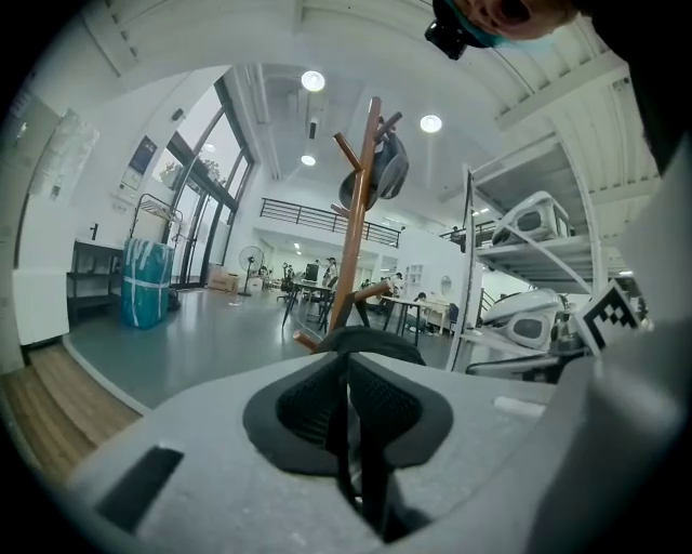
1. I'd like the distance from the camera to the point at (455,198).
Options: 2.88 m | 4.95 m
4.95 m
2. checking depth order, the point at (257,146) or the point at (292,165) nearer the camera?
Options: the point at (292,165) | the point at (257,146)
the point at (257,146)
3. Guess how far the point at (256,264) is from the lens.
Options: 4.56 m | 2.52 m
4.56 m
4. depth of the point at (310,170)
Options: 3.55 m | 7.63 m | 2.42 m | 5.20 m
5.20 m
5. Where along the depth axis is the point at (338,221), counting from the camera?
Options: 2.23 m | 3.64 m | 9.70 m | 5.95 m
5.95 m
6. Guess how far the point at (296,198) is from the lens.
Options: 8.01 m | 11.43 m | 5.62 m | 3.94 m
5.62 m
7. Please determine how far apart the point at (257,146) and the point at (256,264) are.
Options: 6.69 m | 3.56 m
3.56 m
